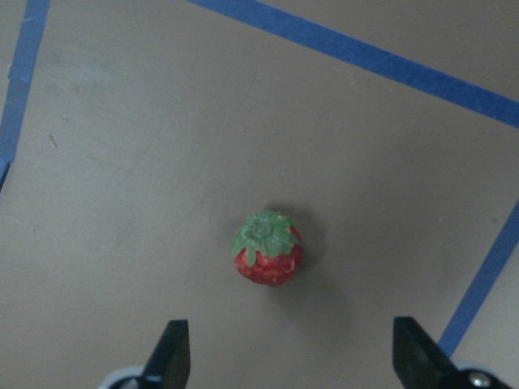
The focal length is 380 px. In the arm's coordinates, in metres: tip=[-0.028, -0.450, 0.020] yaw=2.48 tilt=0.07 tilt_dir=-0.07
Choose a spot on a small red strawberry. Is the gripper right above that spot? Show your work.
Small red strawberry: pixel (268, 251)
Going straight down, the gripper lands at: (289, 303)
Offset right in the picture ≈ -0.008 m
Offset up in the picture ≈ 0.035 m
Picture right, in the arm's axes = (cos(yaw), sin(yaw)) = (cos(2.48), sin(2.48)) = (-0.789, 0.614)
Picture up, in the arm's axes = (-sin(yaw), cos(yaw)) = (-0.614, -0.789)
Move = offset right × picture right + offset up × picture up = -0.008 × (-0.789, 0.614) + 0.035 × (-0.614, -0.789) = (-0.015, -0.033) m
Goal = tip + move = (-0.028, -0.450) + (-0.015, -0.033) = (-0.043, -0.483) m
Distance to move = √((-0.015)² + (-0.033)²) = 0.036 m
Lined up (within 0.02 m)? 0.036 ≥ 0.02, so no
